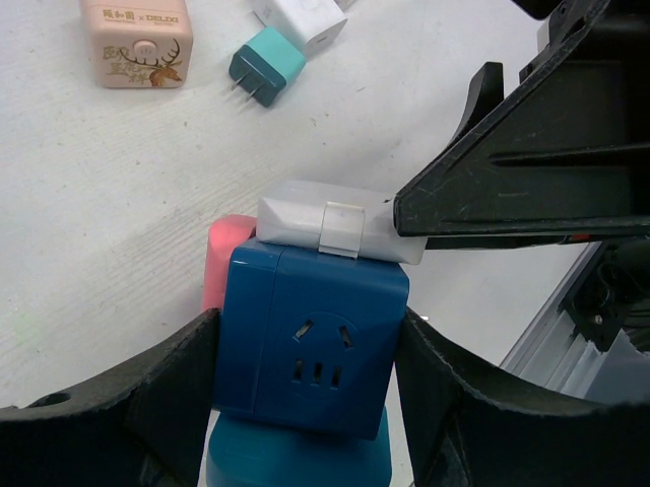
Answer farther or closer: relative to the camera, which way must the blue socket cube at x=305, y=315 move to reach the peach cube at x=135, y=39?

Farther

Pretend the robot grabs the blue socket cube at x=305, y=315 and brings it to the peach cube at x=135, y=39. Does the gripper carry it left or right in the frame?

Left

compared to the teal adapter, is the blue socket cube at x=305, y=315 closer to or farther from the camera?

Closer

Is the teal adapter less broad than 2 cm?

Nope

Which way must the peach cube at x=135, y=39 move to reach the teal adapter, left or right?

Right

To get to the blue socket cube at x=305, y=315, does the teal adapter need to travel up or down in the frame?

Down

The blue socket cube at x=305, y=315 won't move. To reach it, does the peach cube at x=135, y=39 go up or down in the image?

Down

